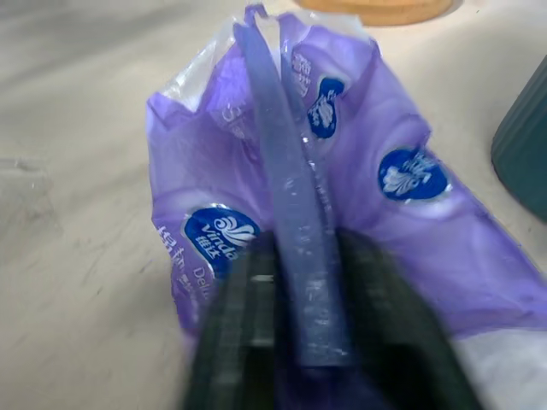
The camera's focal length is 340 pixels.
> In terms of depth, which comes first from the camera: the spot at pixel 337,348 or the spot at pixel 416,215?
That's the spot at pixel 337,348.
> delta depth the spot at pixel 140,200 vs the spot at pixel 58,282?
Depth difference is 0.8 inches.
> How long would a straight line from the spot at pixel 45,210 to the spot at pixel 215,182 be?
Around 2.7 inches.
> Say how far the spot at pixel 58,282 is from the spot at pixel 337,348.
Just about 3.6 inches.
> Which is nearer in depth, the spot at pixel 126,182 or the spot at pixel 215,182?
It looks like the spot at pixel 215,182 is nearer.
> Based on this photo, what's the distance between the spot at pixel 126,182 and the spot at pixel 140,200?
Around 0.5 inches.
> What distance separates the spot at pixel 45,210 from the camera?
It's roughly 4.9 inches from the lens.
